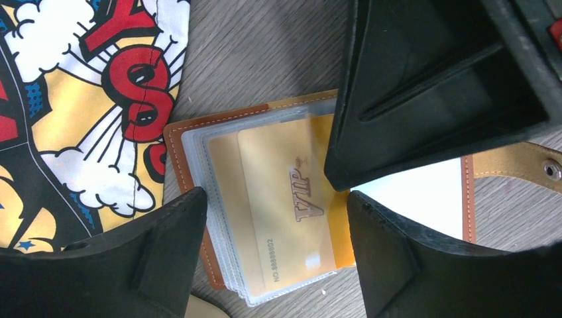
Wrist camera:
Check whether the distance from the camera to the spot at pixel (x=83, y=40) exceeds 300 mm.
No.
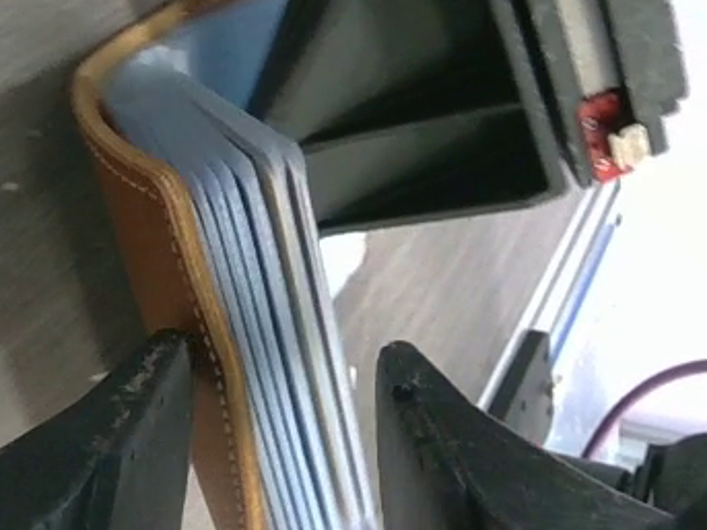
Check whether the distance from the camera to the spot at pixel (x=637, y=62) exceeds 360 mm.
No.
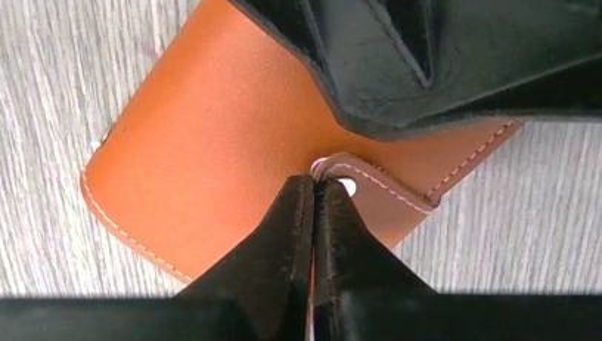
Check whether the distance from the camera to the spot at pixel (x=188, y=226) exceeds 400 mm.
No.
